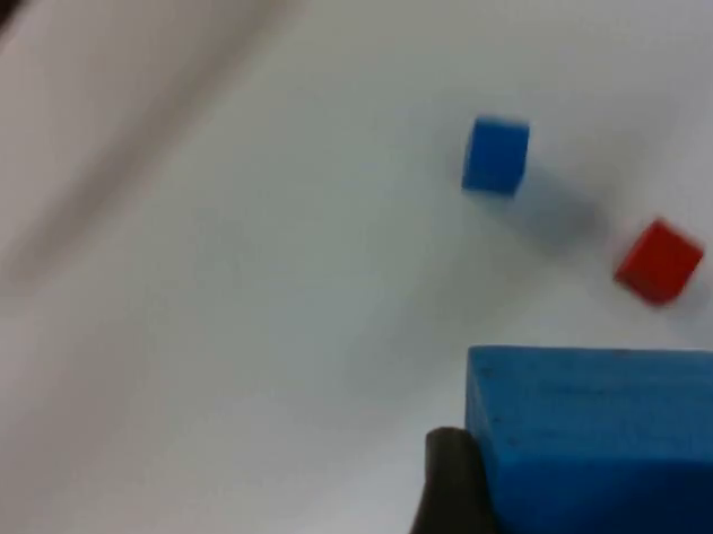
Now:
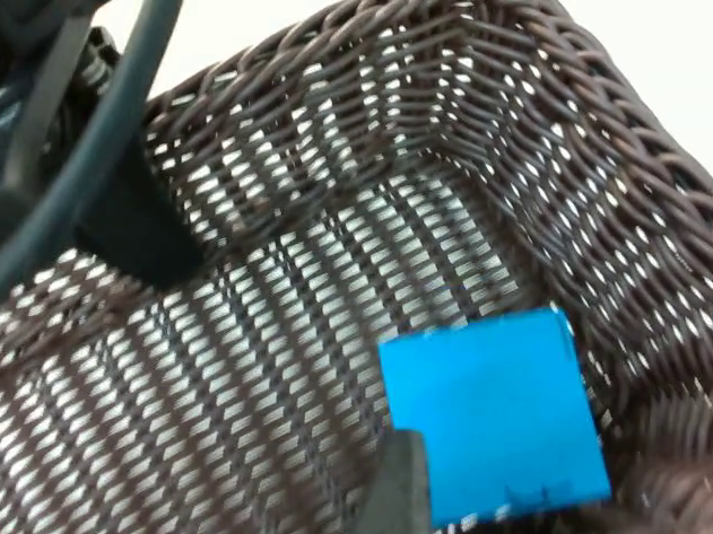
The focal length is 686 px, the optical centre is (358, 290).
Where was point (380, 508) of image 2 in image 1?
on the gripper
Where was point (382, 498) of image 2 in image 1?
on the gripper
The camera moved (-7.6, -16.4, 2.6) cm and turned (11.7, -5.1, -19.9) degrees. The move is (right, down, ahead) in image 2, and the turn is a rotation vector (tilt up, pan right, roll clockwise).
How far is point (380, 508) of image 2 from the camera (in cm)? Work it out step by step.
In image 1: it moves with the camera, so can't triangulate
Estimated depth ≈ 8.8 cm
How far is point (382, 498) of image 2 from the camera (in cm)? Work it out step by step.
In image 1: it moves with the camera, so can't triangulate
Estimated depth ≈ 9.1 cm
